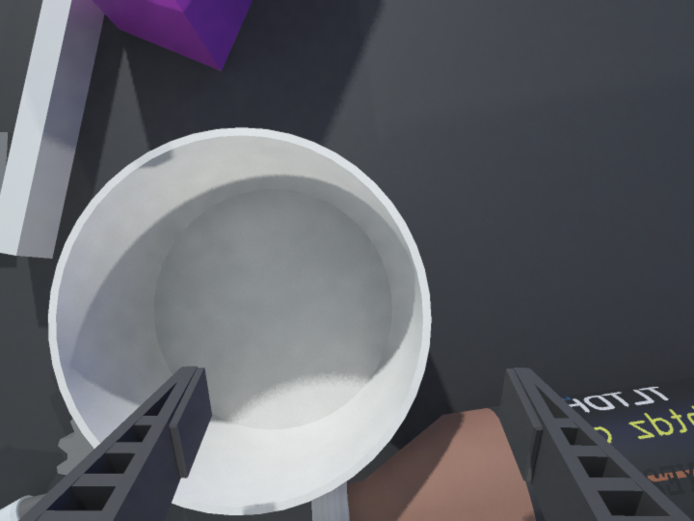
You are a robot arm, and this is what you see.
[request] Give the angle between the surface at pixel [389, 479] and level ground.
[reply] 68°.
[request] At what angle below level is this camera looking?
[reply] 87°.
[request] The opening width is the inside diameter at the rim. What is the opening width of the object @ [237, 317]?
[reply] 11.7cm.
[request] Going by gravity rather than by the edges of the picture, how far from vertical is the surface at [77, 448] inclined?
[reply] 90°.
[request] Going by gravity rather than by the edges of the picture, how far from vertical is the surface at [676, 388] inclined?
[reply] 6°.
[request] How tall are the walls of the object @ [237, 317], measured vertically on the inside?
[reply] 5.9cm.
